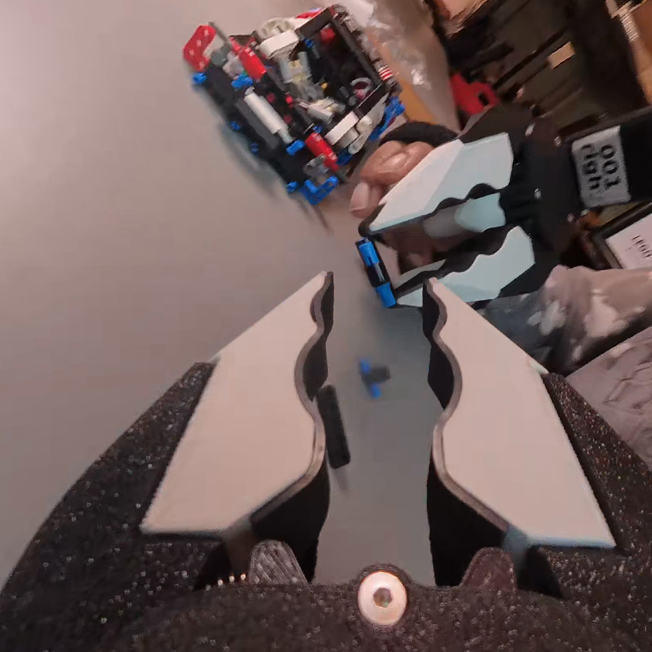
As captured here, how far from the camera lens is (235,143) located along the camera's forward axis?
0.272 m

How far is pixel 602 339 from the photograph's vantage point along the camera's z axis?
0.378m

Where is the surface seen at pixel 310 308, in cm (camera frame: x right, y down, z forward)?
(-0.3, -0.5, 11.7)

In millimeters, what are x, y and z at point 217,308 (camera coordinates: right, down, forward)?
(-46, -8, 198)

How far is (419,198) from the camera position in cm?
16.6

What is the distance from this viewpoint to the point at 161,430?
3.30 inches

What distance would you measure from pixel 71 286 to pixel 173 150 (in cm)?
10.4

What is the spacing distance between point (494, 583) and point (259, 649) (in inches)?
1.18

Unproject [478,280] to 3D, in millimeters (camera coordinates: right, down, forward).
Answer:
(71, -21, 184)

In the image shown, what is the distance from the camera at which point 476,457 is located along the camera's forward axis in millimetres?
71

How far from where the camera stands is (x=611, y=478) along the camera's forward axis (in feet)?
0.213

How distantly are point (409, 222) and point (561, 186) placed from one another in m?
0.128

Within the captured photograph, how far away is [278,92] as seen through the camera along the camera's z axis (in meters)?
0.278

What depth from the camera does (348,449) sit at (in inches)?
7.95

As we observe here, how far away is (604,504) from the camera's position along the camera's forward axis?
0.202ft
